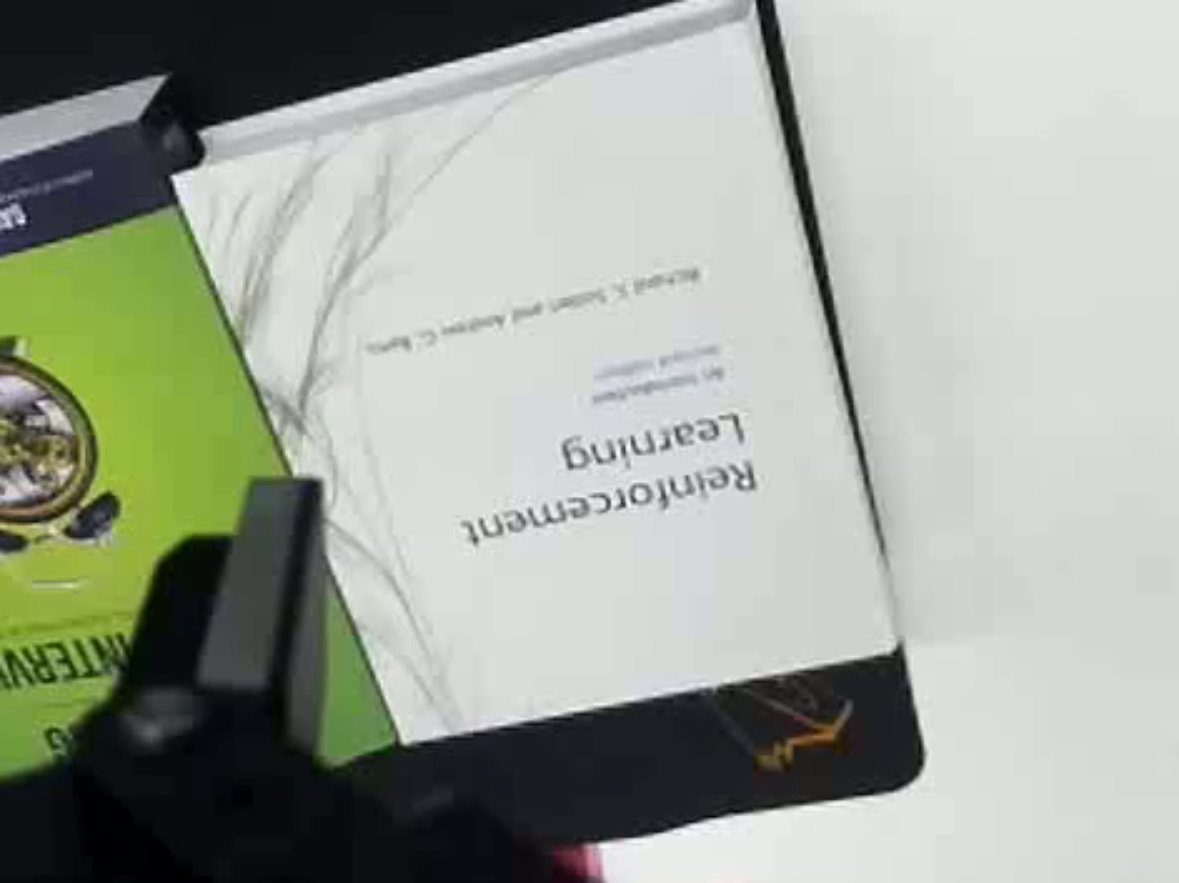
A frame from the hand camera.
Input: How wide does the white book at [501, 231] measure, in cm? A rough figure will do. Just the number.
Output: 18
